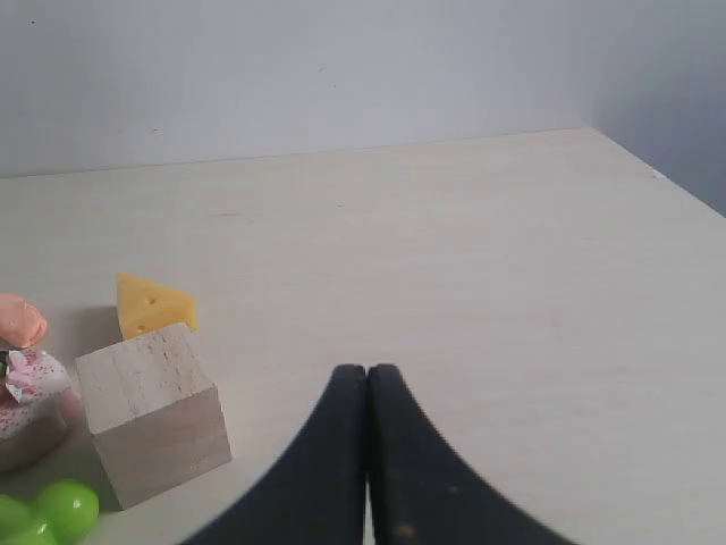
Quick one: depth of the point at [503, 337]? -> 40.5 centimetres
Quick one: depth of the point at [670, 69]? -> 69.1 centimetres
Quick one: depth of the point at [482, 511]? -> 6.7 centimetres
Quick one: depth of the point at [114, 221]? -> 55.5 centimetres
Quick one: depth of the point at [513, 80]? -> 66.9 centimetres
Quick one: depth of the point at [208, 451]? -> 31.3 centimetres
